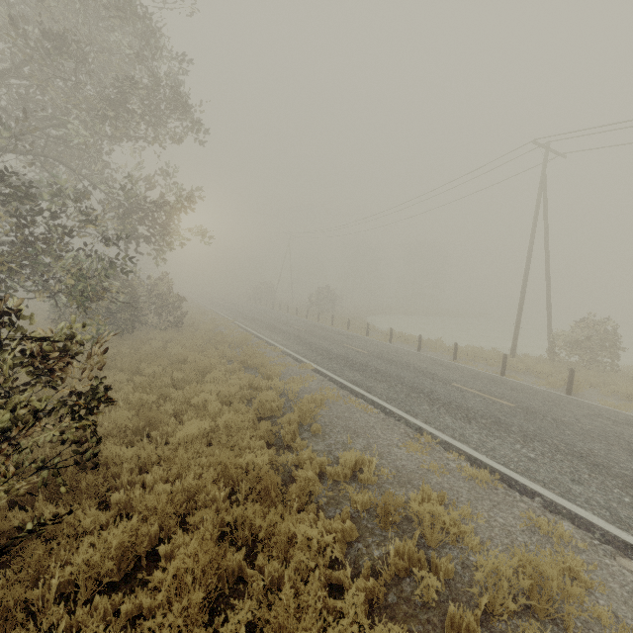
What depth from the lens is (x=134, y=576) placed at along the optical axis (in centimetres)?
395

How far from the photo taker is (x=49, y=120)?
37.6 feet

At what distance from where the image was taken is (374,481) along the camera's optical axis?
229 inches

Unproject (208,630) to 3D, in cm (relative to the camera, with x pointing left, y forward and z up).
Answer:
(111, 325, -322)

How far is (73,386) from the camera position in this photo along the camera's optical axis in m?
4.72

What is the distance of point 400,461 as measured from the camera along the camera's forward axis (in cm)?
665

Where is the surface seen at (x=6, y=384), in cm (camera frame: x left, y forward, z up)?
(422, 430, -92)

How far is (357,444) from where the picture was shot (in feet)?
23.8

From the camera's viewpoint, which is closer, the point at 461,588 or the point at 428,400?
the point at 461,588

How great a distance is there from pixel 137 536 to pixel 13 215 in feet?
26.1

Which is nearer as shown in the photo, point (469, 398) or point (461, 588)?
point (461, 588)

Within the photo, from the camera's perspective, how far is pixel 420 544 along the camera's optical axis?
4.50 m

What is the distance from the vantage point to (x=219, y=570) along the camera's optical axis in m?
3.89

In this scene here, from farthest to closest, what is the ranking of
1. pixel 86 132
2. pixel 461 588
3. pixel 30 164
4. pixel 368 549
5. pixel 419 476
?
pixel 86 132
pixel 30 164
pixel 419 476
pixel 368 549
pixel 461 588

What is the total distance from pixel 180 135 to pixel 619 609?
1489cm

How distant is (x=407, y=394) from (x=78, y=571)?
344 inches

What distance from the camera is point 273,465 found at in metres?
6.45

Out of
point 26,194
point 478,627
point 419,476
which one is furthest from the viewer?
point 26,194

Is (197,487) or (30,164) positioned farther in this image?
(30,164)

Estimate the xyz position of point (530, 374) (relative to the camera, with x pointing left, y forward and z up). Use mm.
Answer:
(-10265, 15172, -2774)

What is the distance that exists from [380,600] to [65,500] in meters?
5.04

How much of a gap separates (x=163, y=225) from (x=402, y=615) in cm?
1392
